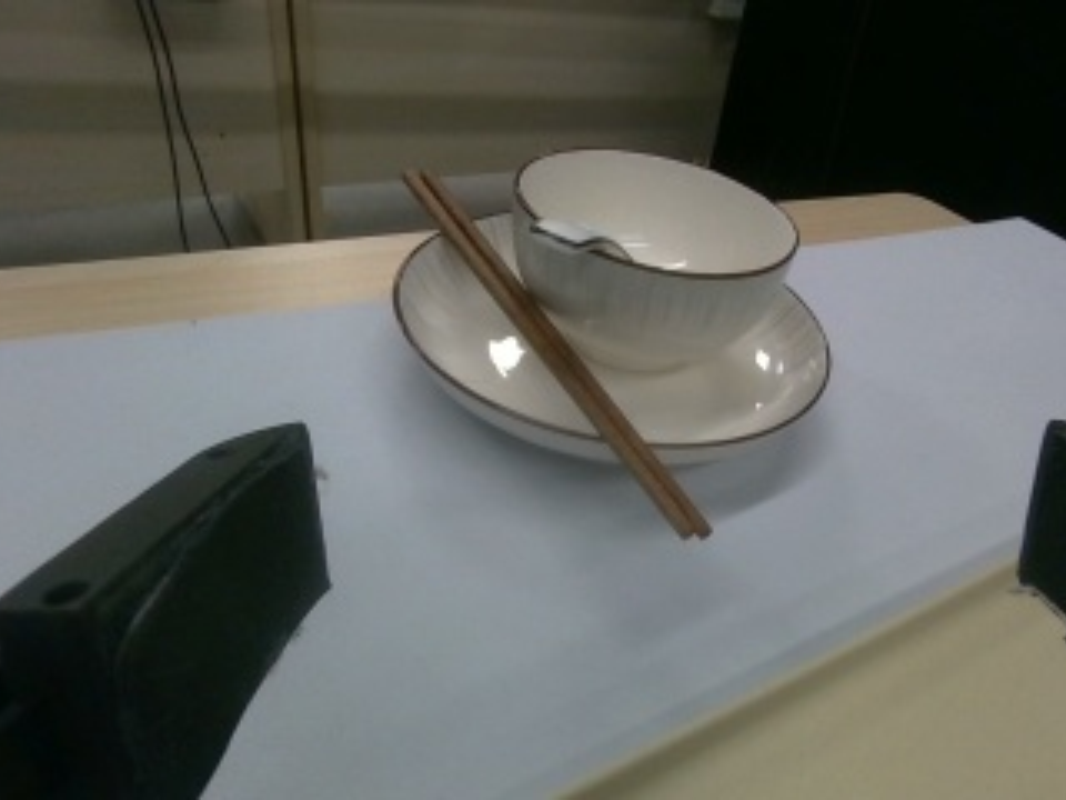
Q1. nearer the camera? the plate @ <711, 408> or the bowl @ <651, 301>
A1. The bowl.

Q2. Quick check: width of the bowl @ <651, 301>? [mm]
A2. 107 mm.

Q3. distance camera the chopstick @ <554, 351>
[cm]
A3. 25.5 cm.

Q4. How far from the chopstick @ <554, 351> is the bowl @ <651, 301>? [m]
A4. 0.038 m.

